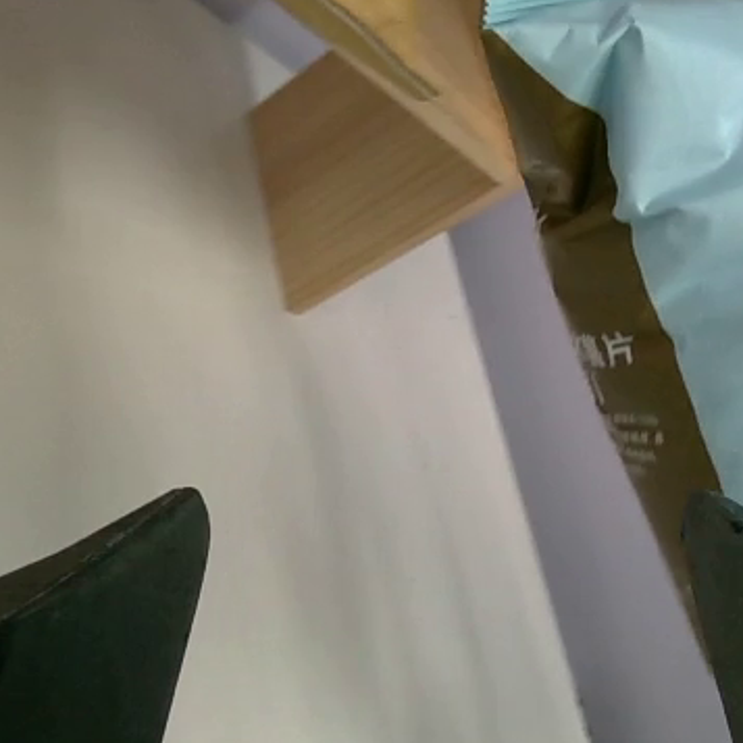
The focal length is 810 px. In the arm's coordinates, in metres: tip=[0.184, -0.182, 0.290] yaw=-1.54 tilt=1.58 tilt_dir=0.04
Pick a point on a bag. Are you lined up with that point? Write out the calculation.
Bag: pixel (714, 161)
Spot straight below the gripper: left of the picture
Error right in the picture ≈ 0.021 m
Error up in the picture ≈ 0.089 m
Picture right, in the arm's axes = (cos(yaw), sin(yaw)) = (cos(-1.54), sin(-1.54)) = (0.031, -1.000)
Picture up, in the arm's axes = (-sin(yaw), cos(yaw)) = (1.000, 0.031)
Move = error right × picture right + error up × picture up = 0.021 × (0.031, -1.000) + 0.089 × (1.000, 0.031) = (0.090, -0.018) m
Goal = tip + move = (0.184, -0.182) + (0.090, -0.018) = (0.274, -0.200) m
Length of the move = √(0.090² + (-0.018)²) = 0.092 m
Lined up (within 0.02 m)? 0.092 ≥ 0.02, so no
